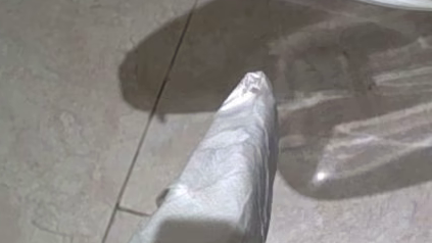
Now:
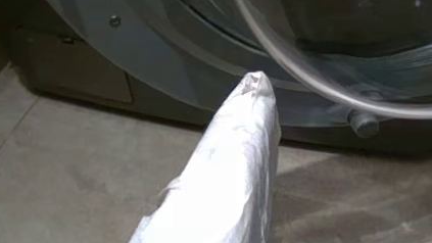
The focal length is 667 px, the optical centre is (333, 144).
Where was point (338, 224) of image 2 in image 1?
[344, 39]
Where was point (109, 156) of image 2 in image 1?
out of view
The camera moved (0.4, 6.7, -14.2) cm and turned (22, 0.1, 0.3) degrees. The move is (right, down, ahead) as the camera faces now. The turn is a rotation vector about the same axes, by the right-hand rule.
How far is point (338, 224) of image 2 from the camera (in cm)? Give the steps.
In image 1: (344, 39)
Lens distortion: small
Without the rotation = (344, 39) rotated by (-22, -0.1, -0.3) degrees = (343, 299)
Disparity in y = 299 − 224 = 75 px
Pixels from centre = 299 − 144 = 155 px
Depth = (focal length × move down − pixels from centre × move ahead) / disparity = (667 × 6.7 − 155 × (-14.2)) / 75 = (4468.9 − (-2201)) / 75 = 6669.9 / 75 = 88.9 cm
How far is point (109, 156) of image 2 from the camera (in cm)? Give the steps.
In image 1: out of view, so can't triangulate
Estimated depth ≈ 95.8 cm
